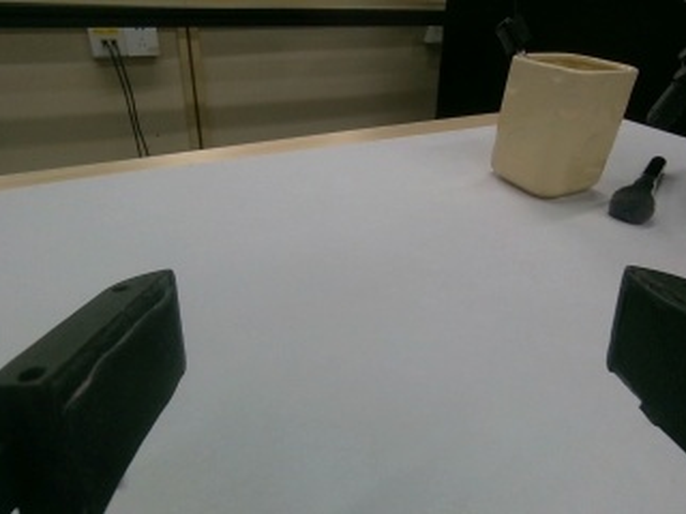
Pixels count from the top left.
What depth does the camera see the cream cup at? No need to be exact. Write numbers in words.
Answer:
Thirty-seven centimetres.
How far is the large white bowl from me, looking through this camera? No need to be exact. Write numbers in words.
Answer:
Large white bowl not visible.
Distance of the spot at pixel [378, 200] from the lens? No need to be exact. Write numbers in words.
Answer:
Thirty-nine centimetres.
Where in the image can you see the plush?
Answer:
Not in frame.
